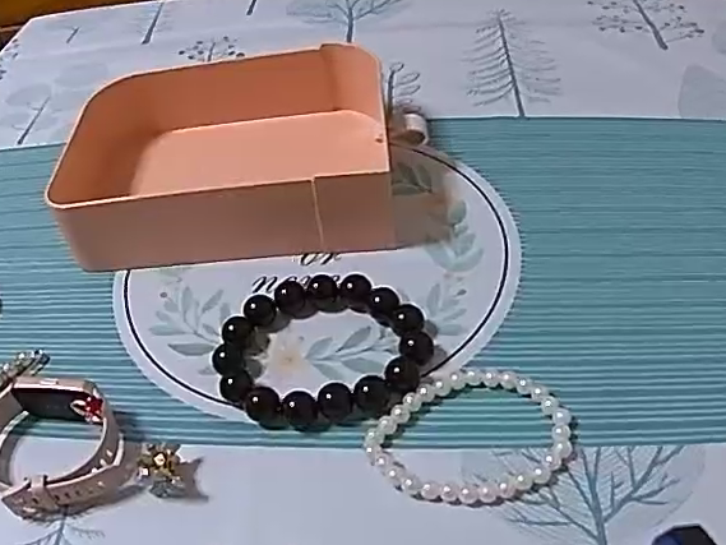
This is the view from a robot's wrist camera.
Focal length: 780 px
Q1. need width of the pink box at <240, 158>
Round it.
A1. 19cm

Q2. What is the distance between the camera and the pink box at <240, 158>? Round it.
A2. 45cm

